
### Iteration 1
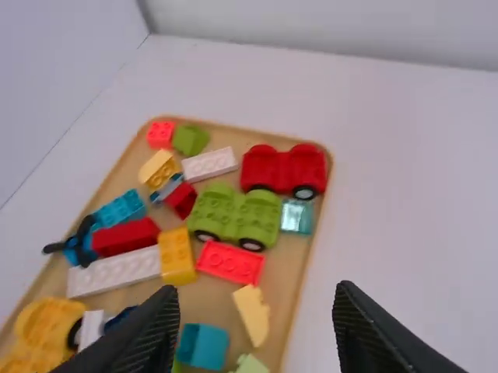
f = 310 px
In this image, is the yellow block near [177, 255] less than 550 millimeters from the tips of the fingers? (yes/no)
yes

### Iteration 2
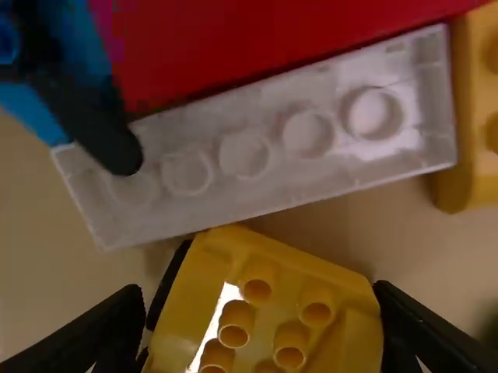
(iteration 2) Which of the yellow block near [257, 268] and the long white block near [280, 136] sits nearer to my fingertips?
the yellow block
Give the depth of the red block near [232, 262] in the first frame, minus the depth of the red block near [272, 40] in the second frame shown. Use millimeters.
251 millimeters
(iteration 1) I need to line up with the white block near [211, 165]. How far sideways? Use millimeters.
left 54 millimeters
